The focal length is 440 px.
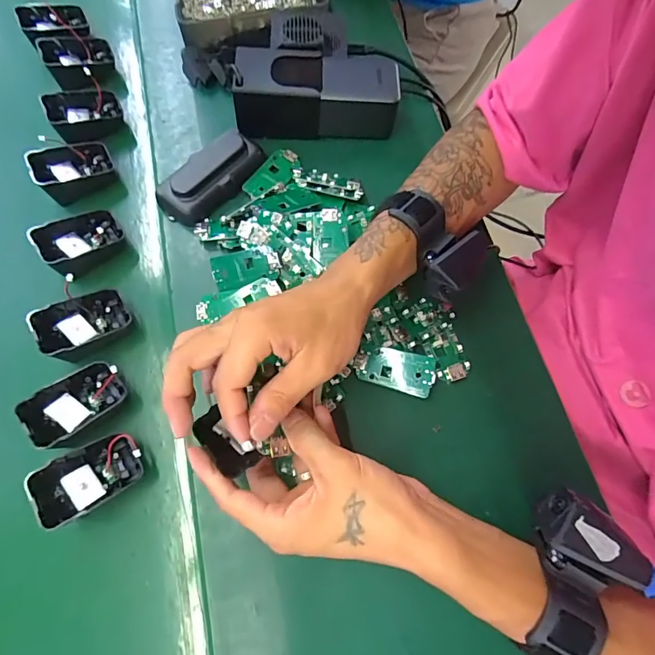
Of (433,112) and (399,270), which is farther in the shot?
(433,112)

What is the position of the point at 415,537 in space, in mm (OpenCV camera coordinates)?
(48, 115, 238)

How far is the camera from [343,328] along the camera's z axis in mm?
274

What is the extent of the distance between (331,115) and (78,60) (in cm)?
29.5

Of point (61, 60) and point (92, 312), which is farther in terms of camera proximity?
point (61, 60)

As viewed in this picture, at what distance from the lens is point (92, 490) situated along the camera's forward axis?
31.7 centimetres

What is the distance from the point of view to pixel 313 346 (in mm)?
266

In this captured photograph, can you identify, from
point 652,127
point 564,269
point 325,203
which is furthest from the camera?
point 564,269

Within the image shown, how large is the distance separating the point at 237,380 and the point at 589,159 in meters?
0.306

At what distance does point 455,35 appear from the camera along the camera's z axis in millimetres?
659

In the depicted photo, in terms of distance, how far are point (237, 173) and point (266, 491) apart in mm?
285

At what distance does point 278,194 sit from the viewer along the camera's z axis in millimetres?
391

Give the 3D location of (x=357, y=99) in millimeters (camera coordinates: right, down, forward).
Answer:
(28, -212, 405)

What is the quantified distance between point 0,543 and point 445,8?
858mm

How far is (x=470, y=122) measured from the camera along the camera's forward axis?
1.191 ft

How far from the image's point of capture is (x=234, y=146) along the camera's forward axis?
1.343 feet

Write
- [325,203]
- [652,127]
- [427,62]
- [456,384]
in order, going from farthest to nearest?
[427,62]
[325,203]
[456,384]
[652,127]

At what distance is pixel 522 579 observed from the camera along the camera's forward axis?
24.3 centimetres

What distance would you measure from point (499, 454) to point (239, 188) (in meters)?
0.328

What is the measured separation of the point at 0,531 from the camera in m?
0.423

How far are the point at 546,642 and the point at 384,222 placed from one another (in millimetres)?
272

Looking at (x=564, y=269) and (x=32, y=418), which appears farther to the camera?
(x=564, y=269)

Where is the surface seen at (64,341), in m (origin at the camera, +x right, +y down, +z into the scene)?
(-0.210, 0.011, 0.348)
